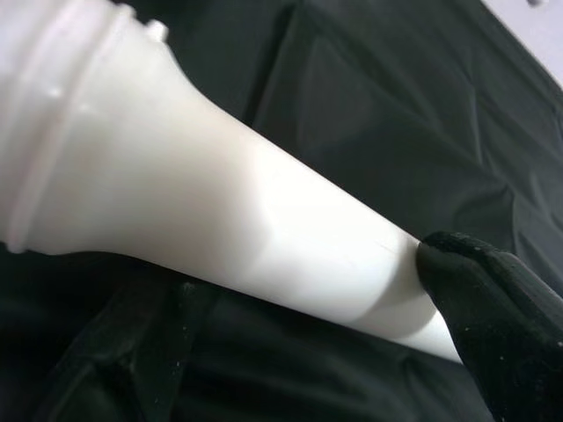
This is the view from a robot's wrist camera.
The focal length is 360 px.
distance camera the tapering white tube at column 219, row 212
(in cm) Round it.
6 centimeters

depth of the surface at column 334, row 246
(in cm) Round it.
8 centimeters

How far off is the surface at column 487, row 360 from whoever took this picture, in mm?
69 millimeters

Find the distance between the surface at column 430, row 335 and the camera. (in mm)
108 millimeters

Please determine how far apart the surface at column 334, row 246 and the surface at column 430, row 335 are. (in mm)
52 millimeters

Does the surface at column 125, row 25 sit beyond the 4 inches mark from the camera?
Nope

